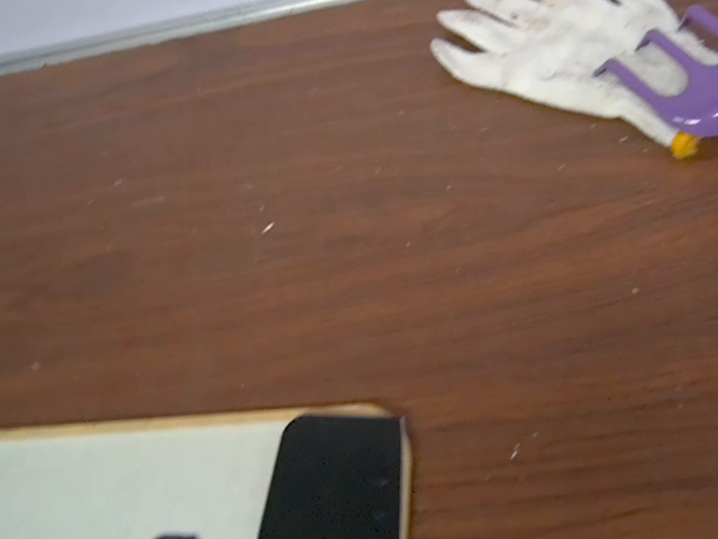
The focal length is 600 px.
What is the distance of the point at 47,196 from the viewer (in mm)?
463

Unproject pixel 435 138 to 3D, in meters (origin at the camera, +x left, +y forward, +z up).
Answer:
(-0.053, 0.383, 0.081)

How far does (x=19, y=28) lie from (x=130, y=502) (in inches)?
15.95

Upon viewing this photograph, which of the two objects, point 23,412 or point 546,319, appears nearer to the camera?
point 546,319

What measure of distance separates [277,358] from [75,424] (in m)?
0.11

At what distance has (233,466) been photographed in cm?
30.6

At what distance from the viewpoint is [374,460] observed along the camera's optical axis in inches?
10.99

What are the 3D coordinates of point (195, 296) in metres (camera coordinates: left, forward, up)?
(0.089, 0.373, -0.012)

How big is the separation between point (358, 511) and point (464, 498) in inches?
1.81

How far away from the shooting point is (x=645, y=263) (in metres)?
0.29

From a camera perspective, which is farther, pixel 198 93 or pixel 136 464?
pixel 198 93

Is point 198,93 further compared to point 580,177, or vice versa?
point 198,93

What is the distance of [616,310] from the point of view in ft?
0.94

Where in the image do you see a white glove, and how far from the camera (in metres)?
[551, 43], 0.388 metres

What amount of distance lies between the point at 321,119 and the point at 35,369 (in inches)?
8.57

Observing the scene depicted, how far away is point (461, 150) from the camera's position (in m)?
0.37

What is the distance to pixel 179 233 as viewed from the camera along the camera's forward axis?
15.92 inches

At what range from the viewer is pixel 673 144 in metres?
0.31
